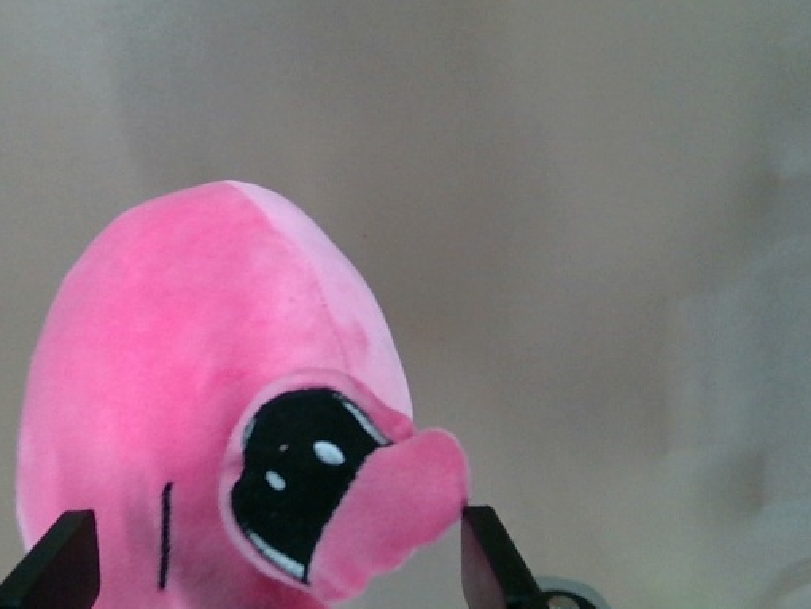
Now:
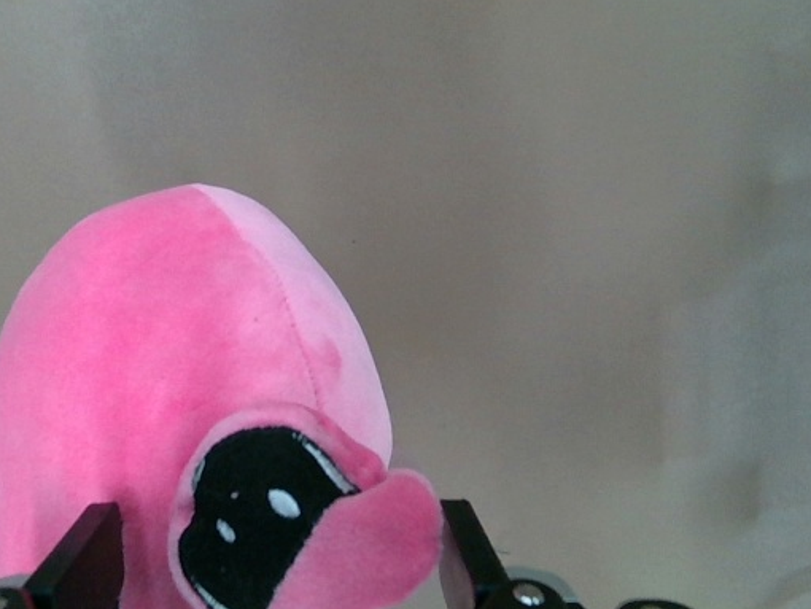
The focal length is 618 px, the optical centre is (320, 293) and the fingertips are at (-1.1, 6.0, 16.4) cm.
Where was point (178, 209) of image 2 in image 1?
[214, 202]
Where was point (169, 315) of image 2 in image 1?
[212, 296]
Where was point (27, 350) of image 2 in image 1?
[78, 331]
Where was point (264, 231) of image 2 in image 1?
[294, 221]
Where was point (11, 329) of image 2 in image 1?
[60, 313]
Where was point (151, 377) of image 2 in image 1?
[198, 351]
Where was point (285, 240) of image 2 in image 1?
[312, 230]
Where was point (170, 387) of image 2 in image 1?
[216, 359]
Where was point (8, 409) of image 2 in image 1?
[61, 384]
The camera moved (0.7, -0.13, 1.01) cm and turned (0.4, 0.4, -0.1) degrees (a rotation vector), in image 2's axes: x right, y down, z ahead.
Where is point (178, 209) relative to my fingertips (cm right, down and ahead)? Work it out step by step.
In image 1: (214, 202)
Lens distortion: small
Without the rotation = (214, 202) rotated by (-0.4, -0.4, 0.1) degrees = (210, 206)
Parallax in x = 210 − 178 = 32 px
Pixels from centre = 210 − 320 = -110 px
Depth = (focal length × move right − pixels from centre × move ahead) ÷ parallax = (618 × 0.7 − (-110) × 1.01) ÷ 32 = (432.6 − (-111.1)) ÷ 32 = 543.7 ÷ 32 = 17.0 cm
Right of the camera = (x − centre x) × depth ÷ focal length = (178 − 320) × 17.0 ÷ 618 = -3.9 cm
Down from the camera = (y − centre y) × depth ÷ focal length = (209 − 293) × 17.0 ÷ 618 = -2.3 cm
From the fingertips = (right, down, depth) − fingertips = (-3.9, -2.3, 17.0) − (-1.1, 6.0, 16.4) = (-2.8, -8.3, 0.6) cm
Is that point where the fingertips would close? no
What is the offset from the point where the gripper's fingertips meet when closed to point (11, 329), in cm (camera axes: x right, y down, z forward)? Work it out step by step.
In image 1: (60, 313)
Lens distortion: small
Without the rotation = (60, 313) rotated by (-0.4, -0.4, 0.1) degrees = (55, 317)
Parallax in x = 55 − 11 = 44 px
Pixels from centre = 55 − 320 = -265 px
Depth = (focal length × move right − pixels from centre × move ahead) ÷ parallax = (618 × 0.7 − (-265) × 1.01) ÷ 44 = (432.6 − (-267.65)) ÷ 44 = 700.25 ÷ 44 = 15.9 cm
Right of the camera = (x − centre x) × depth ÷ focal length = (11 − 320) × 15.9 ÷ 618 = -8.0 cm
Down from the camera = (y − centre y) × depth ÷ focal length = (329 − 293) × 15.9 ÷ 618 = 0.9 cm
From the fingertips = (right, down, depth) − fingertips = (-8.0, 0.9, 15.9) − (-1.1, 6.0, 16.4) = (-6.9, -5.1, -0.5) cm
Is that point where the fingertips would close? no
